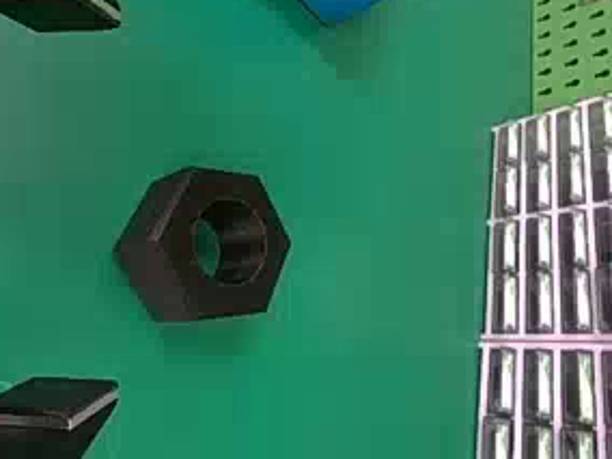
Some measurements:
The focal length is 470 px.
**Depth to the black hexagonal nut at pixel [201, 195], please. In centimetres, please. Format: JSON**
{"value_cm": 26.5}

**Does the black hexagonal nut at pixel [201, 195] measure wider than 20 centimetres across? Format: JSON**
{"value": false}

